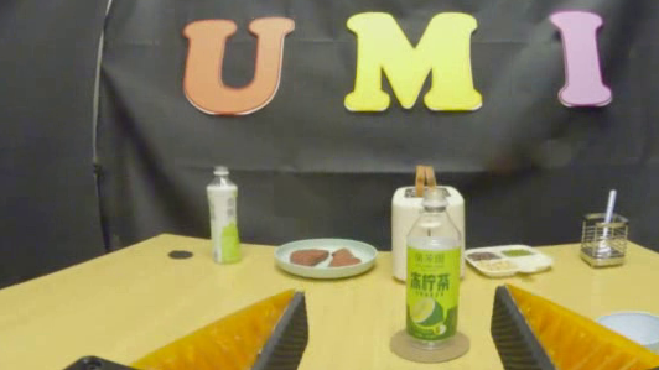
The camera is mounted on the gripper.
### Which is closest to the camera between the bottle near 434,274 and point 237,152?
the bottle near 434,274

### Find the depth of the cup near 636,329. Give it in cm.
23.3cm

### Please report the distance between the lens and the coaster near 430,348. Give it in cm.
39.5cm

